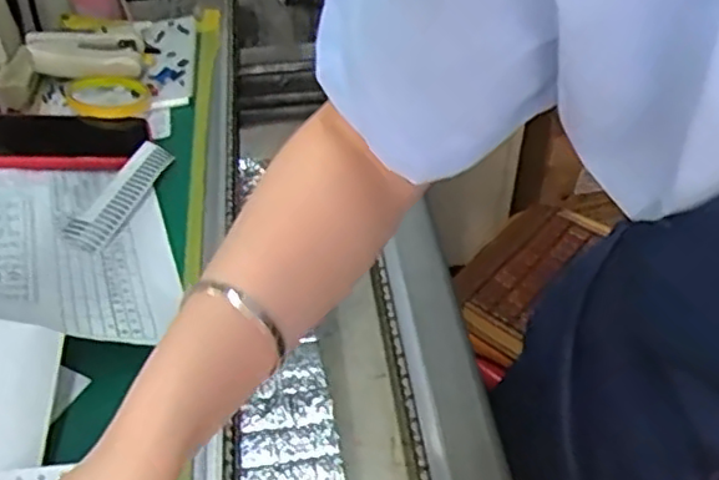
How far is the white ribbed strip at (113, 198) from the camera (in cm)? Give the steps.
Opposite edges: (167, 152), (75, 245)
Physical size ≈ 11.4 cm
Size in the image = √((167 − 75)² + (245 − 152)²) = 131 px
Focal length ≈ 750 px
Depth = focal length × physical size / size in the image = 750 × 11.4 / 131 = 65.3 cm
